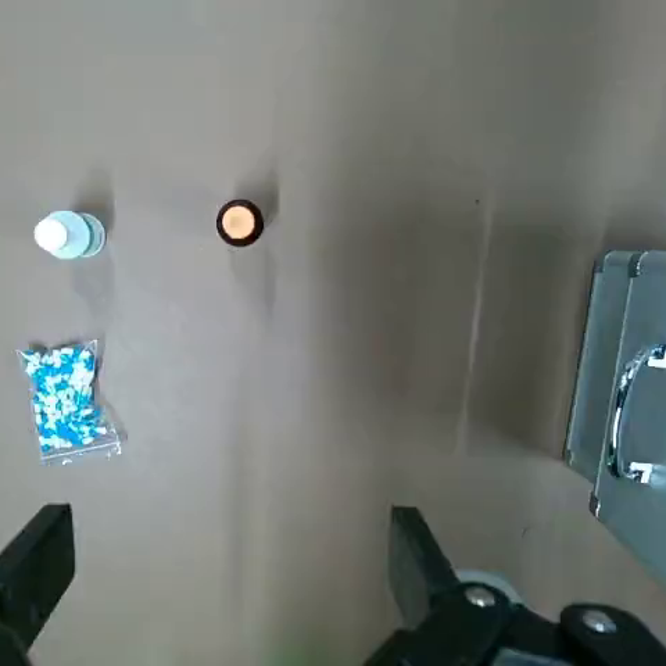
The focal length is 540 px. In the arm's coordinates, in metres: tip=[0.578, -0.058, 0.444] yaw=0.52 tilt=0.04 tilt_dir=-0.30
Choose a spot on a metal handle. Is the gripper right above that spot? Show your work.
Metal handle: pixel (659, 354)
Going straight down, the gripper lands at: (250, 323)
Offset right in the image ≈ 0.310 m
Offset up in the image ≈ 0.000 m
Image right, in the arm's axes = (cos(yaw), sin(yaw)) = (cos(0.52), sin(0.52)) = (0.868, 0.497)
Image up, in the arm's axes = (-sin(yaw), cos(yaw)) = (-0.497, 0.868)
Move = offset right * image right + offset up * image up = 0.310 * (0.868, 0.497) + 0.000 * (-0.497, 0.868) = (0.269, 0.154) m
Target = tip + move = (0.578, -0.058) + (0.269, 0.154) = (0.847, 0.096) m
Distance to move = sqrt(0.269^2 + 0.154^2) = 0.310 m
Lined up (within 0.02 m)? 0.310 >= 0.02, so no
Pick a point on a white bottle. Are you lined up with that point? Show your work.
White bottle: pixel (68, 235)
Going straight down, the gripper lands at: (250, 323)
Offset right in the image ≈ -0.164 m
Offset up in the image ≈ 0.092 m
Image right, in the arm's axes = (cos(yaw), sin(yaw)) = (cos(0.52), sin(0.52)) = (0.868, 0.497)
Image up, in the arm's axes = (-sin(yaw), cos(yaw)) = (-0.497, 0.868)
Move = offset right * image right + offset up * image up = -0.164 * (0.868, 0.497) + 0.092 * (-0.497, 0.868) = (-0.188, -0.002) m
Target = tip + move = (0.578, -0.058) + (-0.188, -0.002) = (0.390, -0.060) m
Distance to move = sqrt((-0.188)^2 + (-0.002)^2) = 0.188 m
Lined up (within 0.02 m)? 0.188 >= 0.02, so no
